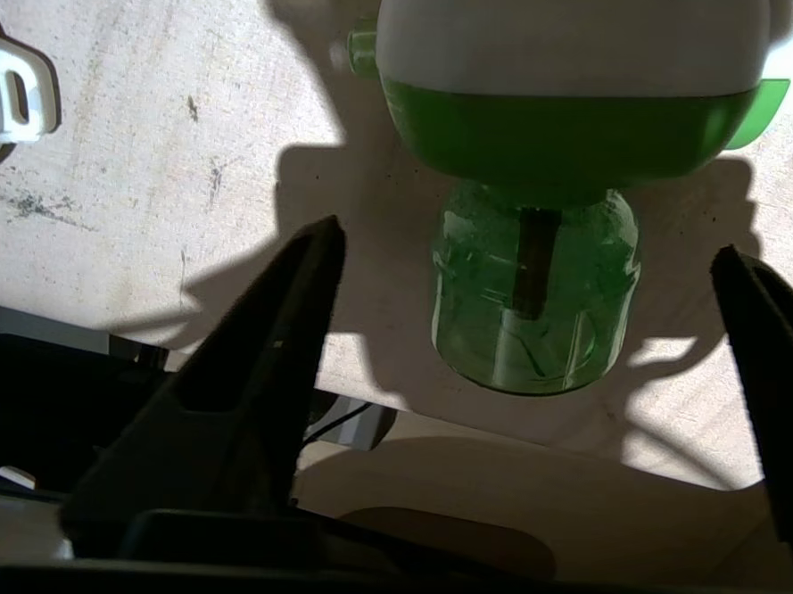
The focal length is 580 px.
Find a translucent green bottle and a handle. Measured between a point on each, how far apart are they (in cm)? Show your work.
Translucent green bottle: pixel (534, 265), depth ≈ 10.4 cm
Handle: pixel (11, 60), depth ≈ 11.7 cm
Offset across the image ≈ 11.3 cm
Depth offset = 11.7 - 10.4 = 1.3 cm
Straight-line distance = sqrt(offset across the image^2 + depth offset^2) = sqrt(11.3^2 + 1.3^2) = 11.4 cm
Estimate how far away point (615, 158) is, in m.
0.085
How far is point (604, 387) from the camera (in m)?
0.180
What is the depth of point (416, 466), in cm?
125.7
